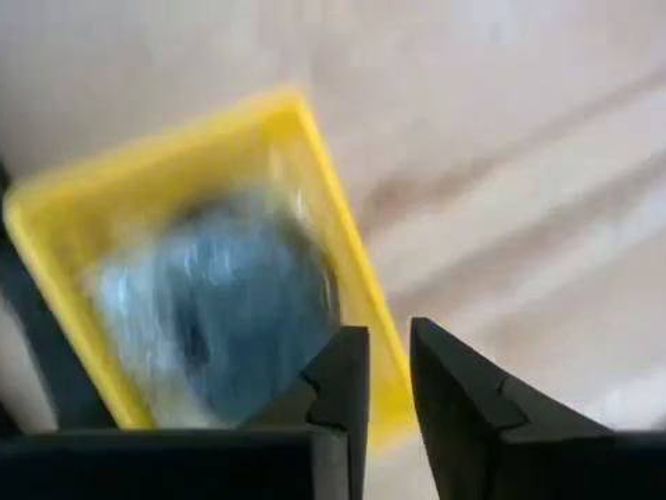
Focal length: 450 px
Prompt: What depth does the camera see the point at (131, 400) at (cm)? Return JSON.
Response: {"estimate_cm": 19.7}

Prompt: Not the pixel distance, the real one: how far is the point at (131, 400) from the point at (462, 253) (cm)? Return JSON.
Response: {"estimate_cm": 18.4}

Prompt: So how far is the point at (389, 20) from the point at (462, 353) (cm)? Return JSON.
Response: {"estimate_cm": 19.7}

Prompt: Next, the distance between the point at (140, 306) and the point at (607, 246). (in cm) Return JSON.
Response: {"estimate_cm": 26.1}

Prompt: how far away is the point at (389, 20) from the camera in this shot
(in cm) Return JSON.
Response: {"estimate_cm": 22.7}

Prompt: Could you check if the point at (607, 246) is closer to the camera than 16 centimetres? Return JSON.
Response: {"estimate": false}

